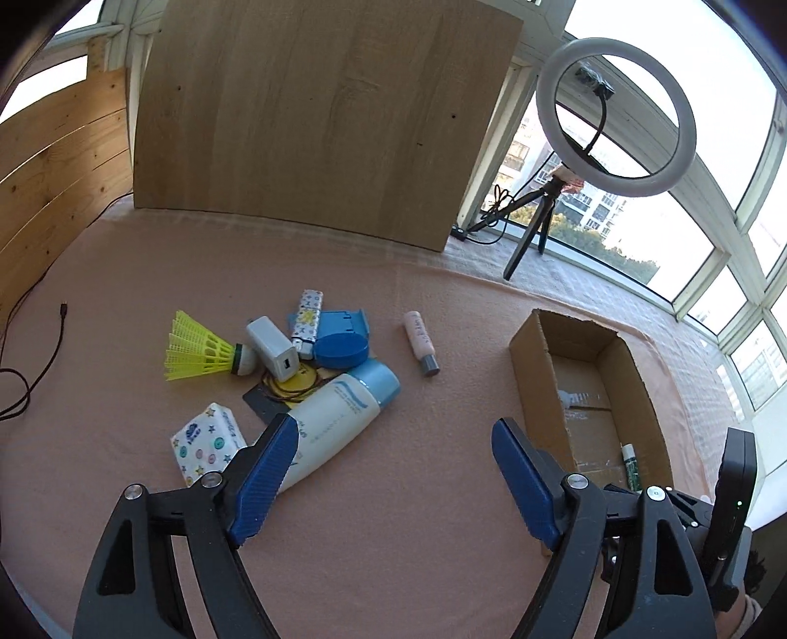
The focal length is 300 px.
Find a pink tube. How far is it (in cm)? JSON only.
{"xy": [421, 342], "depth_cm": 30.1}
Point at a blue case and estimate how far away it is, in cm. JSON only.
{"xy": [342, 349], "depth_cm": 26.0}
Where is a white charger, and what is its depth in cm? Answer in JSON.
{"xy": [273, 347], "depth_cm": 22.6}
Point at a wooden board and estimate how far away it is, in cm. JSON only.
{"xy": [320, 123], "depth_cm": 32.4}
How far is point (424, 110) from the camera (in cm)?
32.1
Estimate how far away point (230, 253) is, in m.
0.335
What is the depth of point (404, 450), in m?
0.239
